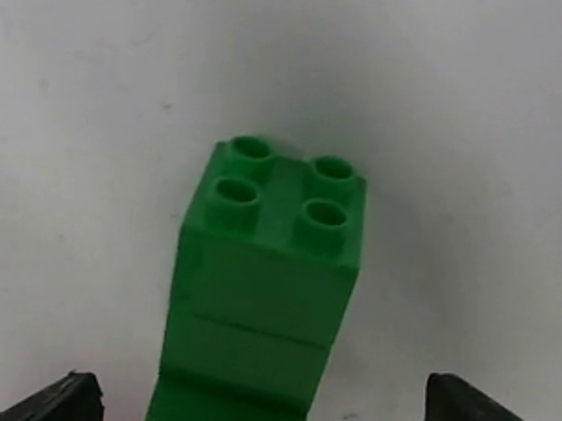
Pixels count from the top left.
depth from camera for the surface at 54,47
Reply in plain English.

14.2cm, roughly.

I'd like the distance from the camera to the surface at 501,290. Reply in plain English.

The depth is 15.8cm.

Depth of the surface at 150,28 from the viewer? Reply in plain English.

That's 13.8cm.

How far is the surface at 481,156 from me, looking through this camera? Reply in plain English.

Roughly 14.2cm.

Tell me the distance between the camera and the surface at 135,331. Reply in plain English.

It's roughly 17.9cm from the lens.

